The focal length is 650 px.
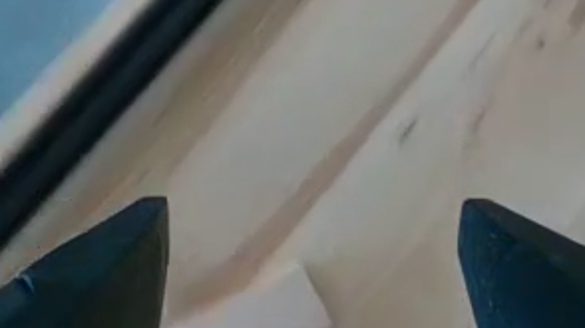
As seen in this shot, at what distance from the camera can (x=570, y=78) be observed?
0.950 ft

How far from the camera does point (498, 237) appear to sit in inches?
3.66

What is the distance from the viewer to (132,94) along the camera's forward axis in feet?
0.978

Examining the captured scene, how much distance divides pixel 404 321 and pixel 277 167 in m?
0.084

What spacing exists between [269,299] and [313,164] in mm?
63

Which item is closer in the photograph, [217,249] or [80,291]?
[80,291]

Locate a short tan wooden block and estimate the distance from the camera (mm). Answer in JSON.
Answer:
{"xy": [247, 325], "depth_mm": 261}

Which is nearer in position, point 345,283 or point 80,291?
point 80,291

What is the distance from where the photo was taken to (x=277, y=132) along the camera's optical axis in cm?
29.3

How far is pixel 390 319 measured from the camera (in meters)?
0.272

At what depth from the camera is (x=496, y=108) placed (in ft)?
0.947

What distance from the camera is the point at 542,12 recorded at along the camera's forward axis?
0.976ft

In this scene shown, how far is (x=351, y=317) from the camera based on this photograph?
0.274 metres

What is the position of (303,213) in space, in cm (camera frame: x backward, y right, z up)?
(-28.5, 0.4, -2.1)

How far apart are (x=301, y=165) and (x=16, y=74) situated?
1123 millimetres

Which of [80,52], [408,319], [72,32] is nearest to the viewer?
[408,319]

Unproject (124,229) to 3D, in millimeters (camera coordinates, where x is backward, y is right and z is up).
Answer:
(-91, -24, -9)

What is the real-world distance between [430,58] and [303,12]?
0.209 ft
